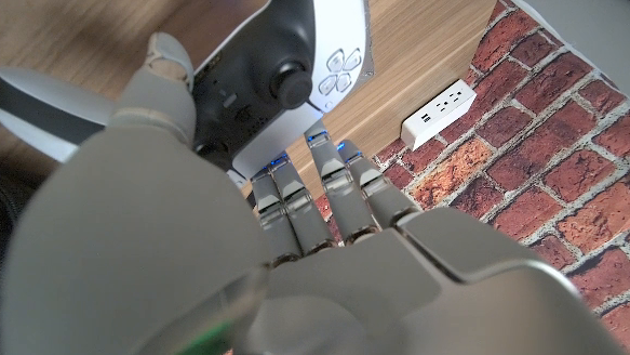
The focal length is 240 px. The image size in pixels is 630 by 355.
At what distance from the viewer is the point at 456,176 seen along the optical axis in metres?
0.53

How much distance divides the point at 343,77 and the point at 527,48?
0.63 meters

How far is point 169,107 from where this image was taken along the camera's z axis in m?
0.07

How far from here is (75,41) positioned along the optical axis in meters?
0.15

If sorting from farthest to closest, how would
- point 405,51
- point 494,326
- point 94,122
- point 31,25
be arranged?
point 405,51, point 31,25, point 94,122, point 494,326

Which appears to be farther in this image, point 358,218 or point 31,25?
point 31,25

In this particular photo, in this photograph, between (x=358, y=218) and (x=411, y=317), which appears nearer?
(x=411, y=317)

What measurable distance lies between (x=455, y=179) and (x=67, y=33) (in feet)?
1.96

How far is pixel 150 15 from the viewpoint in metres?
0.17

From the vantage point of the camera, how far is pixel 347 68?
0.12 m

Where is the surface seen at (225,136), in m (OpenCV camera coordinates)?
(-0.044, -0.018, 0.116)

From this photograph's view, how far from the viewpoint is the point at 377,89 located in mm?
379

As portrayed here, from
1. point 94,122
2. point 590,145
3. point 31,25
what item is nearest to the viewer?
point 94,122

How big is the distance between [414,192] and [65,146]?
56.0 centimetres

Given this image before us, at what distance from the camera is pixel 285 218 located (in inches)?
4.54

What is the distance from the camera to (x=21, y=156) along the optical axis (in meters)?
0.18

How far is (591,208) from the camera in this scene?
436 mm

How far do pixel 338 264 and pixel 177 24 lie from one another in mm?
198

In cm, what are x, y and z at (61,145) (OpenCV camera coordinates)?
(-10.3, -1.2, 9.5)

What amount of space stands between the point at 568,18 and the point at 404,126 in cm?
39.4

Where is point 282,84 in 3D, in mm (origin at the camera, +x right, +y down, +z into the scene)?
(-13, -33, 95)

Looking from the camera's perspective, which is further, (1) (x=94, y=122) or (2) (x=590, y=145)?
(2) (x=590, y=145)

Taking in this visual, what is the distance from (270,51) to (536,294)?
0.10 meters
